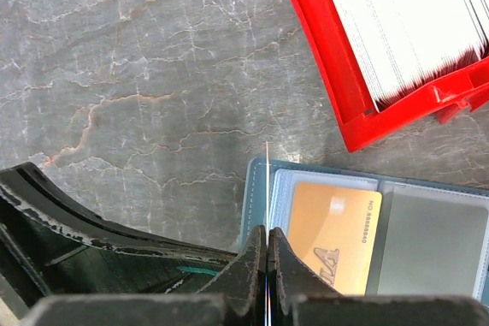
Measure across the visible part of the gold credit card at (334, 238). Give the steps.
True span ≈ 4.8 cm
Opposite edges: (288, 231), (372, 244)
Span in the image = √((372 − 288)² + (244 − 231)²) = 85 px
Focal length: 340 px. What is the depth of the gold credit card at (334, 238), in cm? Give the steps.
Distance = focal length × true span / span in the image = 340 × 4.8 / 85 = 19.2 cm
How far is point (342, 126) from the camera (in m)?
0.180
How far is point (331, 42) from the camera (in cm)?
17.0
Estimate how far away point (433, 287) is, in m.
0.193
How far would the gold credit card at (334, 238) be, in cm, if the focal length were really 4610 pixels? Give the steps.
Distance = focal length × true span / span in the image = 4610 × 4.8 / 85 = 260.3 cm
